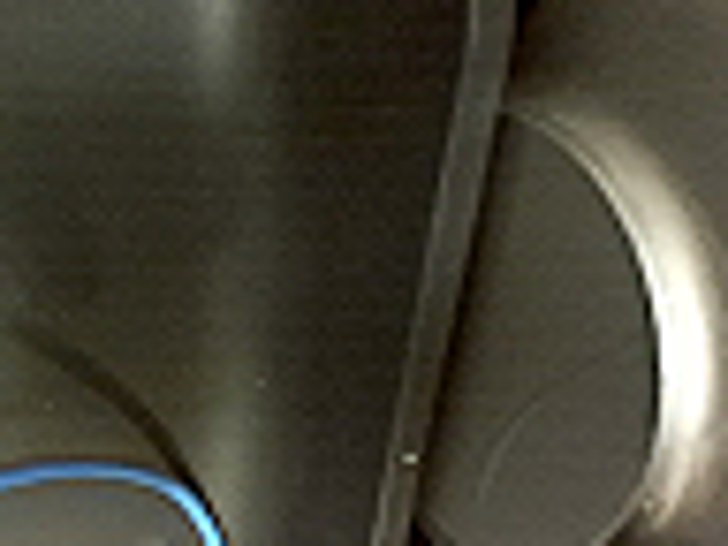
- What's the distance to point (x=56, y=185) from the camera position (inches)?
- 5.1 inches
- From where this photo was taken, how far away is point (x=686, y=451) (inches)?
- 4.6 inches
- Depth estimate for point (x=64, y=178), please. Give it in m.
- 0.131 metres
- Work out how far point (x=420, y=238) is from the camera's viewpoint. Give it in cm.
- 13.5 centimetres
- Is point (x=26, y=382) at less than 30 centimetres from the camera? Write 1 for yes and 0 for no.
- 1
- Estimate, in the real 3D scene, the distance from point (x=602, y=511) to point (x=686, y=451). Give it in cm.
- 2.0 centimetres
